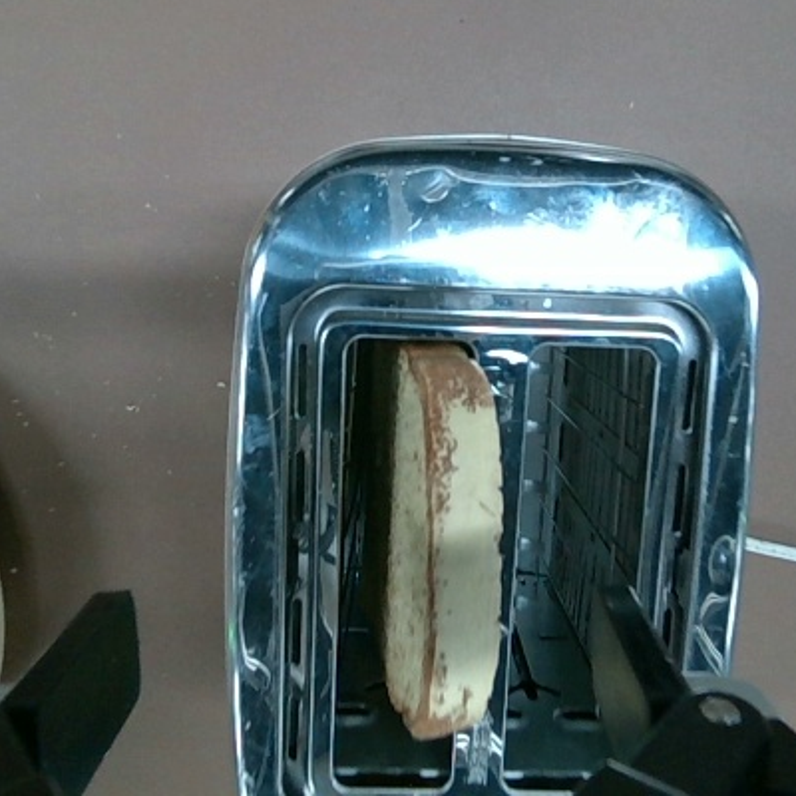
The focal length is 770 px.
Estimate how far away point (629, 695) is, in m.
0.122
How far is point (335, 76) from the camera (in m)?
0.378
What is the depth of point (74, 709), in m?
0.121
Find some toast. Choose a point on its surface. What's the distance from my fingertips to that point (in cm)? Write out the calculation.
Where the fingertips would meet: at (365, 601), depth ≈ 16.4 cm
Toast: at (442, 538), depth ≈ 17.8 cm
Forward = object depth - fingertip depth = 17.8 - 16.4 = 1.4 cm
Right of the fingertips ≈ 1.7 cm
Down from the fingertips ≈ -1.0 cm
Total distance = √(forward² + right² + down²) = √(1.4² + 1.7² + (-1.0)²) = 2.4 cm
